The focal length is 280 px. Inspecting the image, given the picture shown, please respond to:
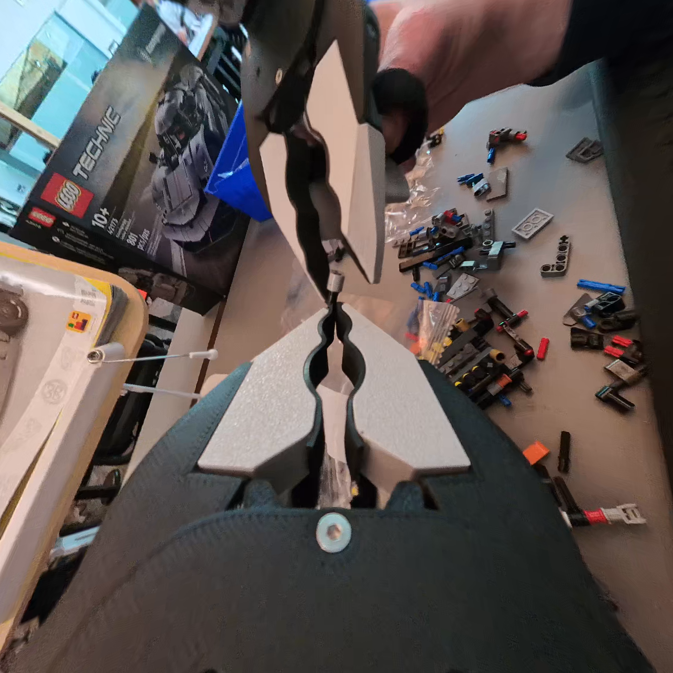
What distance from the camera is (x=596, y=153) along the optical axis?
8.64 inches

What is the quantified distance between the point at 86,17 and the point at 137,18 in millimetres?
7327

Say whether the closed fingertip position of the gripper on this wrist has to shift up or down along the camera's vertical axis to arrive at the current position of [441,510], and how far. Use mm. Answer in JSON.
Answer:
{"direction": "down", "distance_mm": 50}

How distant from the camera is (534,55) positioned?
0.619 ft

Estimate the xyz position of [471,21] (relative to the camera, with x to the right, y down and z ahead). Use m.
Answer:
(0.076, -0.177, 0.159)

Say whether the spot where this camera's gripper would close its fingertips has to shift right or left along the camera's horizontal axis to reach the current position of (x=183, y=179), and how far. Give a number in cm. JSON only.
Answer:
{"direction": "left", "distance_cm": 25.0}

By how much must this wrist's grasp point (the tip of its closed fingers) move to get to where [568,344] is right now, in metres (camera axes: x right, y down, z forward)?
(0.158, 0.021, 0.041)

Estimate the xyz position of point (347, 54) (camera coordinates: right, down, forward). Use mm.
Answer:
(4, -116, 116)

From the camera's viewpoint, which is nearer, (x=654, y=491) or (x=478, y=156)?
(x=654, y=491)

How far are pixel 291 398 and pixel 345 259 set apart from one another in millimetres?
299

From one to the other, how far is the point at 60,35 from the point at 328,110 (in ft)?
25.370

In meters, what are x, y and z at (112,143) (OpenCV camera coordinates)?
(-0.308, -0.265, 0.388)

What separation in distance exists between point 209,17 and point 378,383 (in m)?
3.203

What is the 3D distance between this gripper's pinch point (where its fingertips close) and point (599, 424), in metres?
0.174

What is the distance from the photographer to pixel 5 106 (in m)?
4.000

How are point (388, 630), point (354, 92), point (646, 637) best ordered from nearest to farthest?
1. point (388, 630)
2. point (354, 92)
3. point (646, 637)

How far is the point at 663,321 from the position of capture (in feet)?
0.512

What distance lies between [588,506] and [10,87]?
7338 mm

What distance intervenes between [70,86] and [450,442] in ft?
24.799

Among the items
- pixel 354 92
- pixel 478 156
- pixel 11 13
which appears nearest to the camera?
pixel 354 92

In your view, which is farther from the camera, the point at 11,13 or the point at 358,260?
the point at 11,13

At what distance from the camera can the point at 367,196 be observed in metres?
0.122

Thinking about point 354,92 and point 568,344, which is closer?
point 354,92

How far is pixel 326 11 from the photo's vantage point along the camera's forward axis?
0.121 meters

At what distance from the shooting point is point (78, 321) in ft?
0.787

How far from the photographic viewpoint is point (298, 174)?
15.6 centimetres

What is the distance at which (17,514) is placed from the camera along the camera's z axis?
0.667 feet
